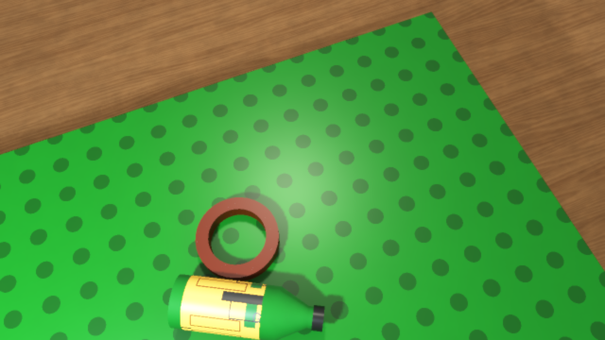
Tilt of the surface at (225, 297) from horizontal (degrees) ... 12
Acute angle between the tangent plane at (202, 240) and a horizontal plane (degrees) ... 1
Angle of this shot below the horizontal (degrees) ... 65
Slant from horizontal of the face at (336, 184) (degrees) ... 0
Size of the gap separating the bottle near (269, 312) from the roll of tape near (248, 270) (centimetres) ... 0.6
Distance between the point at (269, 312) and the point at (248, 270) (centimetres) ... 7.7
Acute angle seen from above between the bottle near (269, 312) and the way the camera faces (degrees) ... 83
